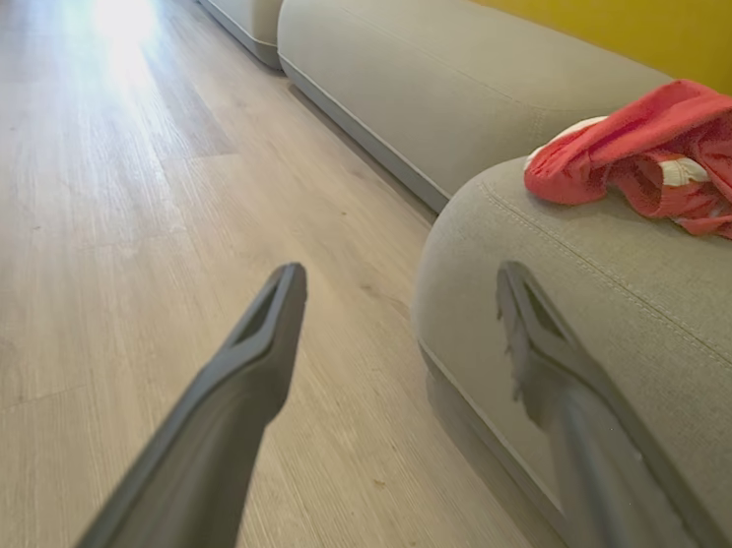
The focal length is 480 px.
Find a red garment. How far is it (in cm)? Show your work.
Pixel: (687, 122)
Edges: (658, 217), (690, 82)
Apparent size = sqrt((690 - 658)^2 + (217 - 82)^2) = 139 px
Physical size: about 12.0 cm
Distance = focal length * physical size / apparent size = 480 * 12.0 / 139 = 41.4 cm
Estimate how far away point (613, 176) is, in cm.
45.3
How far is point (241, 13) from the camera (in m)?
1.751
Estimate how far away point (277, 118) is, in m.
1.419
